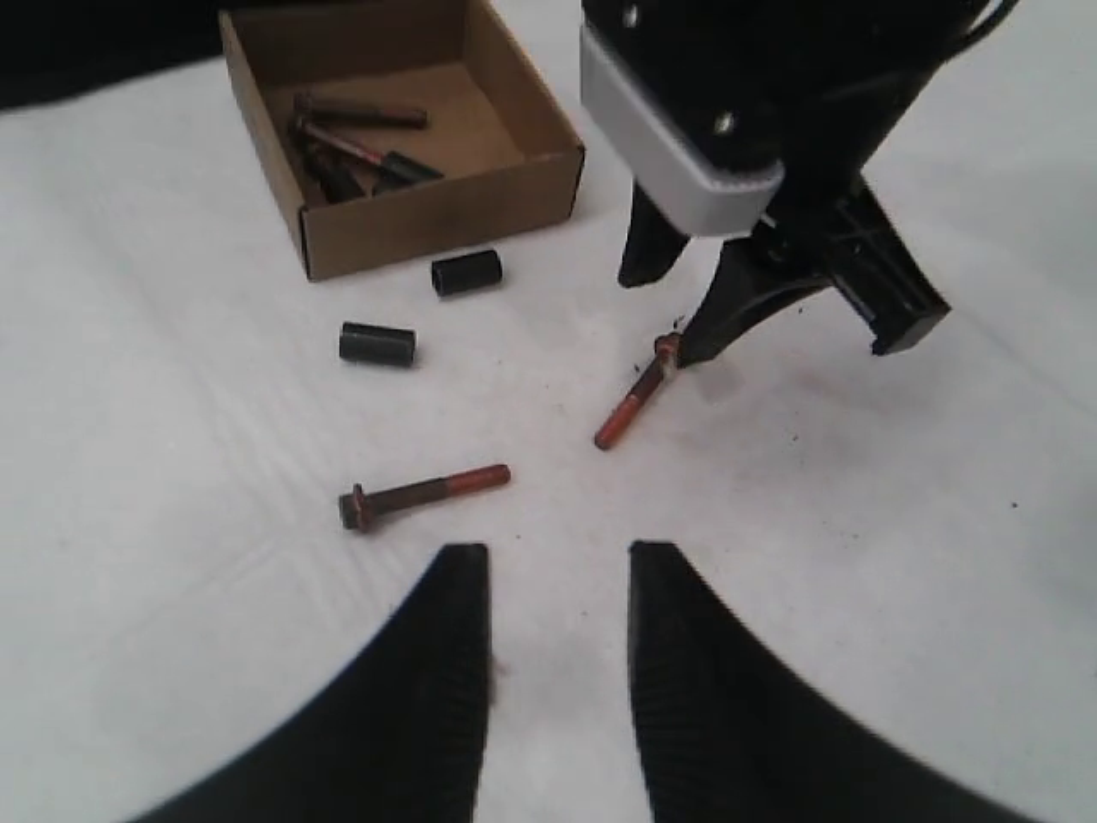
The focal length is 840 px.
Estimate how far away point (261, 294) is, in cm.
42.0
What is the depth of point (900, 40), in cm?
20.2
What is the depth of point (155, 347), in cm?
39.5
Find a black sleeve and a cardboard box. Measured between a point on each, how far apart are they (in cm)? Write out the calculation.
Black sleeve: pixel (379, 343), depth ≈ 39.5 cm
Cardboard box: pixel (437, 213), depth ≈ 42.6 cm
Difference in the image plane ≈ 7.1 cm
Depth difference = 42.6 − 39.5 = 3.1 cm
Straight-line distance = √(difference in the image plane² + depth difference²) = √(7.1² + 3.1²) = 7.7 cm
